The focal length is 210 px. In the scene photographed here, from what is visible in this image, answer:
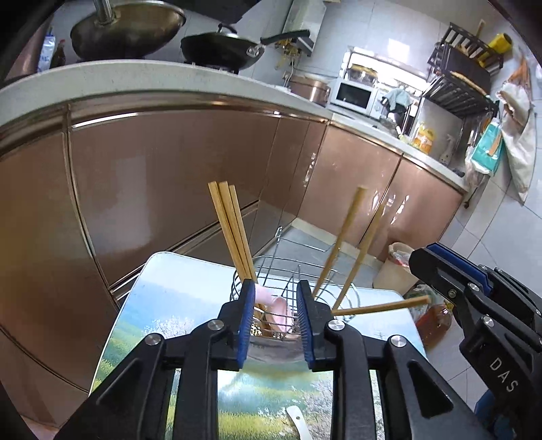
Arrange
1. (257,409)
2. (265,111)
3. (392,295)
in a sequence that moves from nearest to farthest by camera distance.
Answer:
(257,409) → (392,295) → (265,111)

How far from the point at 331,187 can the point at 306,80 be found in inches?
31.41

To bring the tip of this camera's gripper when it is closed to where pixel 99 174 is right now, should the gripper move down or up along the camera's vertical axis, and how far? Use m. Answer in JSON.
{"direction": "up", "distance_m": 0.113}

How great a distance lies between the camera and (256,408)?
7.76 inches

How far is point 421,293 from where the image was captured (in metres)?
0.868

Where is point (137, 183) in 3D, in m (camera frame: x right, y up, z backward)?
(-0.223, 0.076, -0.279)

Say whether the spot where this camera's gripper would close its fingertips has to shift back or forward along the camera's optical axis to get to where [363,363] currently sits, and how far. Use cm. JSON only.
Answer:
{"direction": "back", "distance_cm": 7.4}

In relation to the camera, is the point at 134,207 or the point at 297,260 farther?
the point at 297,260

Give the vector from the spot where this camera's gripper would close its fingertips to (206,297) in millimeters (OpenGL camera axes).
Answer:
(-114, -76, -193)

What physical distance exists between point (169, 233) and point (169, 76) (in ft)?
1.015

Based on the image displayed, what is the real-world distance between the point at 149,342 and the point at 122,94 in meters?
0.291

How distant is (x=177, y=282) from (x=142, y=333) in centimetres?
11.6

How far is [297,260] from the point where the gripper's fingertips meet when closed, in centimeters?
103.6

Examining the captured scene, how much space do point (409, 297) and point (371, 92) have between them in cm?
141.0

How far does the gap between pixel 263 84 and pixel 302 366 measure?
0.575 meters

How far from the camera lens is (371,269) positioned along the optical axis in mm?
1226

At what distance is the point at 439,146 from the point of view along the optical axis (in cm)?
108.3

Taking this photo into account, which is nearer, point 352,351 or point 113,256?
point 352,351

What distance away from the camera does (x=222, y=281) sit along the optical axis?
36.1cm

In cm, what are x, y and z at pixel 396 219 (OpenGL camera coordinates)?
(69.7, 6.2, -104.8)

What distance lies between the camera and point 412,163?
0.878 meters

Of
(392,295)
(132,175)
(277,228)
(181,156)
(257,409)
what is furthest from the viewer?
(277,228)

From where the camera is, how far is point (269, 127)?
0.549 meters

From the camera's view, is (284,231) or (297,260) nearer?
(297,260)

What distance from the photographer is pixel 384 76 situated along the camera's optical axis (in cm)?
115.6

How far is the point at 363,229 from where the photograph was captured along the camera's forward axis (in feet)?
3.857

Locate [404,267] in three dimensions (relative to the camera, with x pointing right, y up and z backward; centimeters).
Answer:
(64.7, -18.3, -88.3)
